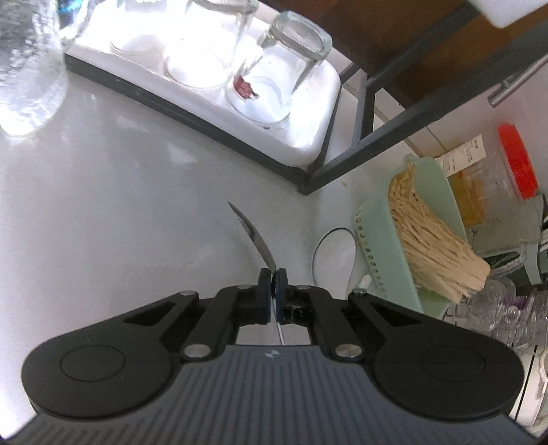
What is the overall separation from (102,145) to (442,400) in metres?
0.228

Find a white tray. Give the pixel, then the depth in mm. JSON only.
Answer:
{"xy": [308, 144], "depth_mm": 213}

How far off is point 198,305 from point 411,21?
0.229m

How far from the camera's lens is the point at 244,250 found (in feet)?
0.627

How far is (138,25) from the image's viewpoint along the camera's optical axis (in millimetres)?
170

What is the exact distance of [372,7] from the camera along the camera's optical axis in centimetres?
13.6

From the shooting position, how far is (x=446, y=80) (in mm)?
159

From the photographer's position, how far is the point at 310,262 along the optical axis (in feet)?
0.700

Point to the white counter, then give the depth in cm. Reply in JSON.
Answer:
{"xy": [120, 205], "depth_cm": 15.8}

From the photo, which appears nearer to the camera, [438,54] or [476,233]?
[438,54]

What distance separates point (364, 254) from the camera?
0.241 m

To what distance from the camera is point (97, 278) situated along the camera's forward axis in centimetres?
14.0

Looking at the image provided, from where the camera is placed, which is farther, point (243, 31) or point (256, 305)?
point (243, 31)

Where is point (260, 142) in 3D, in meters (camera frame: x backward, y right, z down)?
(-0.195, -0.010, -0.057)

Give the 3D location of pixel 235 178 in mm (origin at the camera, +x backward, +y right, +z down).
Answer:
(-201, -30, -29)

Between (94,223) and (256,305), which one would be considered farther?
(94,223)

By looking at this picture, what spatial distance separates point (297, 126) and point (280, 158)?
0.051m

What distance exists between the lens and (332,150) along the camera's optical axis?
0.257m

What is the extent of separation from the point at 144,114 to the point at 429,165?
27.4cm

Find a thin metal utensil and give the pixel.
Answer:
[255, 236]
